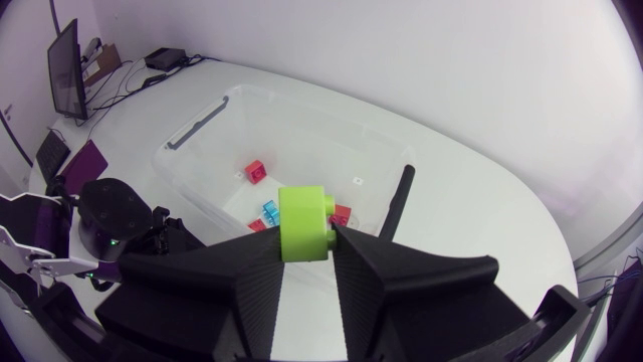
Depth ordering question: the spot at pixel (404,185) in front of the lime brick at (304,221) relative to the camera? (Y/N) N
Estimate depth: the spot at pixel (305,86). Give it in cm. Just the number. 65
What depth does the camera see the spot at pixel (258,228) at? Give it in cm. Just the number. 34
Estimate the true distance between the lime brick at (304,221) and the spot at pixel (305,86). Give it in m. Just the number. 0.61
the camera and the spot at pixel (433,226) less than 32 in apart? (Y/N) Y
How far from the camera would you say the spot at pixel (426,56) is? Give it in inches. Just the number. 17
